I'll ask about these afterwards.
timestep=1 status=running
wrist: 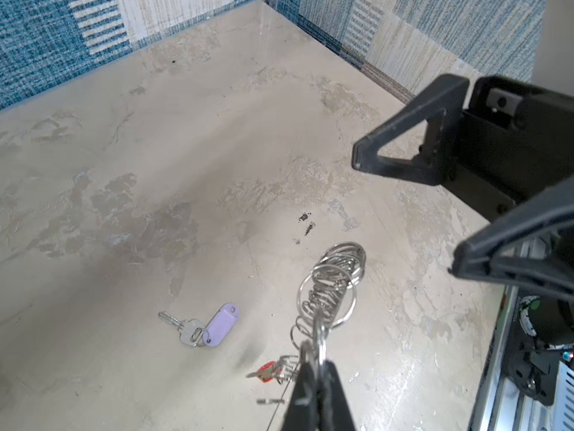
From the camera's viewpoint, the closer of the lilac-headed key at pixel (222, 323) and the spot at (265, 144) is the lilac-headed key at pixel (222, 323).
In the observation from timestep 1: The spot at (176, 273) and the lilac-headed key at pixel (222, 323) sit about 7.9cm from each other.
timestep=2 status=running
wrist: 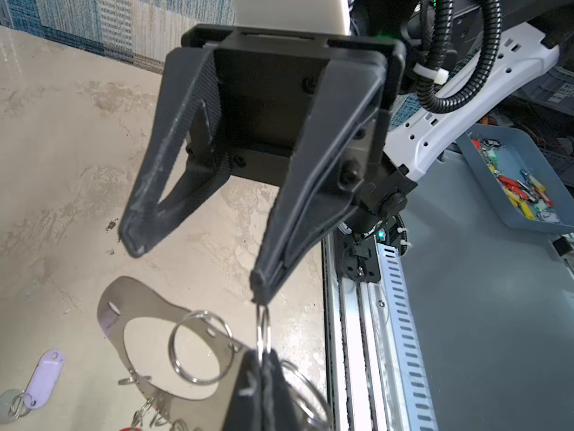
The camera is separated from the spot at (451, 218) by 63.6cm.
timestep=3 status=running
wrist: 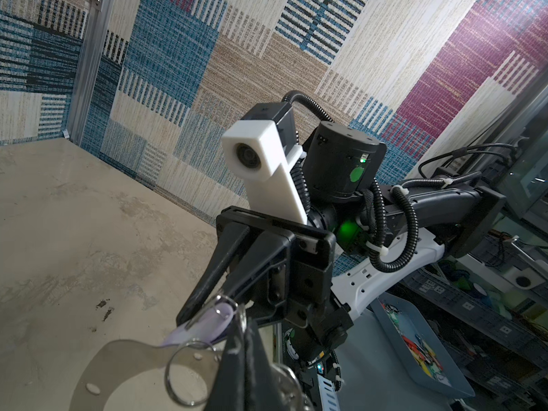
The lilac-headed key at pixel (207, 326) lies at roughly 12.5cm from the camera.
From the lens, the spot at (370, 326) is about 72.8cm away.
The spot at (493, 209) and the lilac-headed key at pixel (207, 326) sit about 46.3cm from each other.
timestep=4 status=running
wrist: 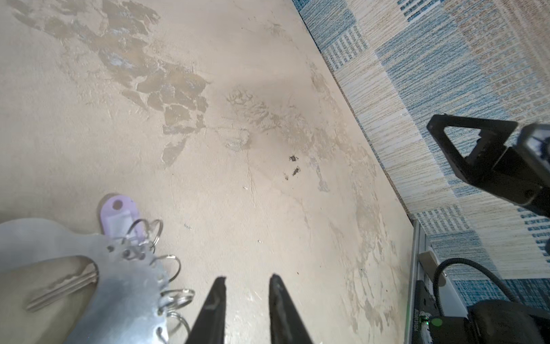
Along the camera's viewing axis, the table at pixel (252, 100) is 30.6cm out.
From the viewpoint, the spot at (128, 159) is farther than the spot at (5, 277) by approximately 5.9cm.
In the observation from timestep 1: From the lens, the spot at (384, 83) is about 62.5cm away.
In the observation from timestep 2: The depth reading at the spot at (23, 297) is 33.2cm.
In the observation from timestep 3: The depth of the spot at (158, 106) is 59.8cm.
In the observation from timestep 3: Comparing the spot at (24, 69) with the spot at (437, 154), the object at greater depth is the spot at (437, 154).
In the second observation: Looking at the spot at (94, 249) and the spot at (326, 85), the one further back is the spot at (94, 249).
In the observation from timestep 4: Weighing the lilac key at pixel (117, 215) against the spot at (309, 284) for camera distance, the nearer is the lilac key at pixel (117, 215).
